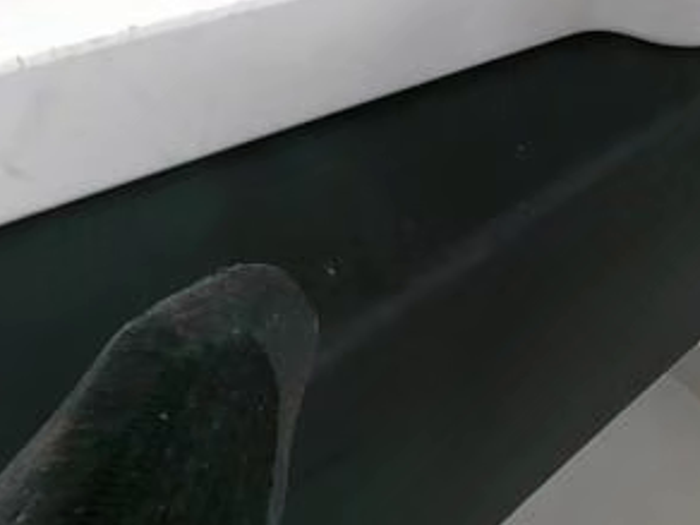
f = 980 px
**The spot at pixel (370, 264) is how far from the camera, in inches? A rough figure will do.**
8 in

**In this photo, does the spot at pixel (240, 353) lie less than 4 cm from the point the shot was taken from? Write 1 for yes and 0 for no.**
0

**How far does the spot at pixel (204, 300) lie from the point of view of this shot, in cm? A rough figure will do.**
9 cm

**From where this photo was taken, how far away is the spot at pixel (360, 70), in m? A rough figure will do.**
0.22 m

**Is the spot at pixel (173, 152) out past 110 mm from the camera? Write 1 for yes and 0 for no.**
1

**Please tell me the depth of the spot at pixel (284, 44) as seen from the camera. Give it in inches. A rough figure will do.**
8 in

